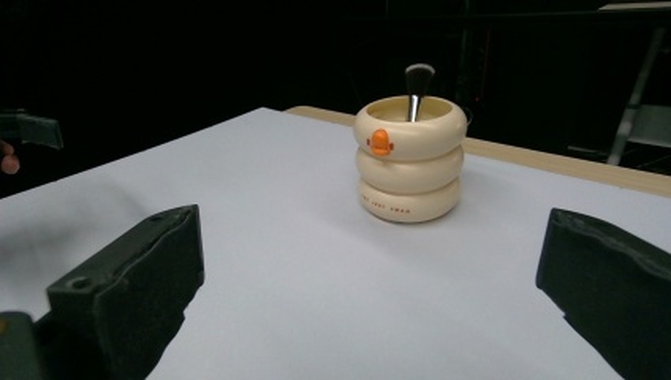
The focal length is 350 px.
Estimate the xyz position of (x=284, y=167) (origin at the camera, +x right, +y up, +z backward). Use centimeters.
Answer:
(-6.8, 3.0, -46.1)

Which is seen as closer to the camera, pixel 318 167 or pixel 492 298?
pixel 492 298

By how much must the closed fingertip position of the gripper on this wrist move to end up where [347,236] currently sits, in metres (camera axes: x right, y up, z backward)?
(0.003, -0.037, -0.208)

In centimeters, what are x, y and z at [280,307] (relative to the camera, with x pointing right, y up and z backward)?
(-4.0, -8.8, -25.6)

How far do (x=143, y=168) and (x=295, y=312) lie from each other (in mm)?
378

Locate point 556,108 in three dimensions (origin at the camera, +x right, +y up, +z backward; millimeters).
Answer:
(859, 316, -1328)

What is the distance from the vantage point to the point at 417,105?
33.4 centimetres

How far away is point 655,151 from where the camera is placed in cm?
142.5

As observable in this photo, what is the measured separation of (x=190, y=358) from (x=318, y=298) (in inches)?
3.72

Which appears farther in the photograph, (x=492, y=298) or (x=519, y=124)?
(x=519, y=124)

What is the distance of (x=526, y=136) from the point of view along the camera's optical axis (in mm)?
1517

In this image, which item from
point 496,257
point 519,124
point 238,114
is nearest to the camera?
point 496,257

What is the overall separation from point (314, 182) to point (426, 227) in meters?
0.152

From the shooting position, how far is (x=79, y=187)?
18.38 inches

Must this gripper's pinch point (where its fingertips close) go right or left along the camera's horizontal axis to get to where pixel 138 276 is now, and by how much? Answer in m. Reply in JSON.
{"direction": "left", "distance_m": 0.045}

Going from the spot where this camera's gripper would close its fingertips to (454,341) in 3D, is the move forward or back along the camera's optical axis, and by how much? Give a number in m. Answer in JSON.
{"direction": "forward", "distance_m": 0.104}

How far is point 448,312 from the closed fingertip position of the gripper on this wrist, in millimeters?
161

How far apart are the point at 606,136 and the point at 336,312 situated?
1.847m

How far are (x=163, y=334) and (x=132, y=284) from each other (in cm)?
1.7

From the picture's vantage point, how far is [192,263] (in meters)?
0.080

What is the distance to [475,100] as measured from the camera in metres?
1.741

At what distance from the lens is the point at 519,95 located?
1492 mm

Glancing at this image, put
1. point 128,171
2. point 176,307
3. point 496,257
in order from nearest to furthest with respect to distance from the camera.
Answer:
point 176,307 → point 496,257 → point 128,171

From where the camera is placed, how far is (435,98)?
0.336 metres

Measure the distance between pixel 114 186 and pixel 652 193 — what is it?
2.079 ft

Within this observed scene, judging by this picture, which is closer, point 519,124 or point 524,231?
point 524,231

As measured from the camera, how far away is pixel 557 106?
1316 millimetres
